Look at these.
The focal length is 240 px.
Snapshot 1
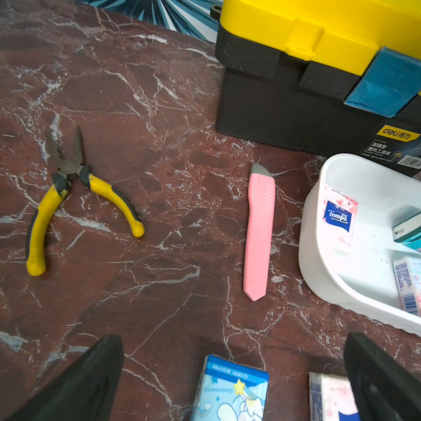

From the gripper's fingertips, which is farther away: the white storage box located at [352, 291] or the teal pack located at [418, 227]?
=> the teal pack
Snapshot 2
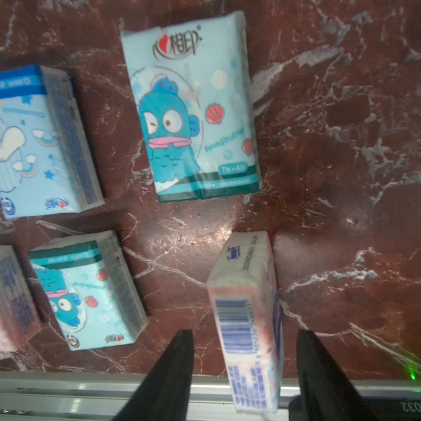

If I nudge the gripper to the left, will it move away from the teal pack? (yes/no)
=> no
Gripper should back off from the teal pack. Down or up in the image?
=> down
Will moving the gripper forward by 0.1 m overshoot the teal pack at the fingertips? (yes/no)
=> yes
